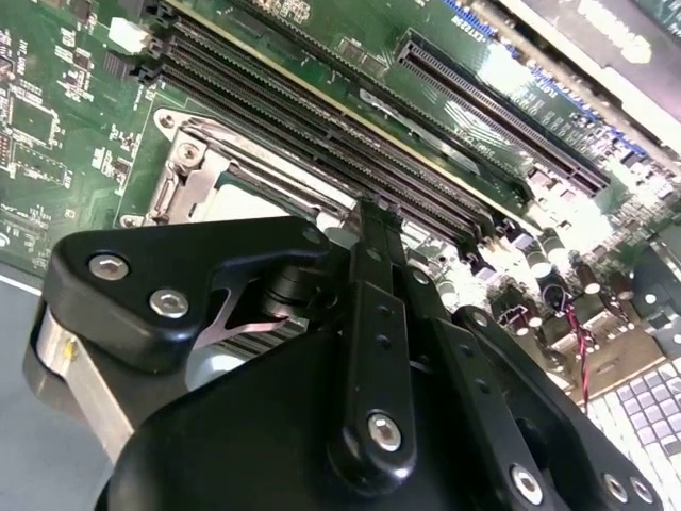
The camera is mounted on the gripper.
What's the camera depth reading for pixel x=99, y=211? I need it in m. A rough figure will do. Pixel x=99, y=211 lies at roughly 0.18 metres from the camera.
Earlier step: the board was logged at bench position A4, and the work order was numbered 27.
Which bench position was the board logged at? The board was logged at bench position A4.
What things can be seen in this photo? A black robotic hand with metal screws, a green circuit board with slots and a metal socket frame, some thin wires, and part of a grid-patterned object are in view.
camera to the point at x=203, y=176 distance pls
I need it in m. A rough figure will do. The point at x=203, y=176 has a depth from the camera of 0.16 metres.
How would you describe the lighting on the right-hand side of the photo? Bright, with overexposed glare
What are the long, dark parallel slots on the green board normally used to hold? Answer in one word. Memory
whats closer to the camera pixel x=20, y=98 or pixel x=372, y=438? Between pixel x=372, y=438 and pixel x=20, y=98, the nearer to the camera turns out to be pixel x=372, y=438.
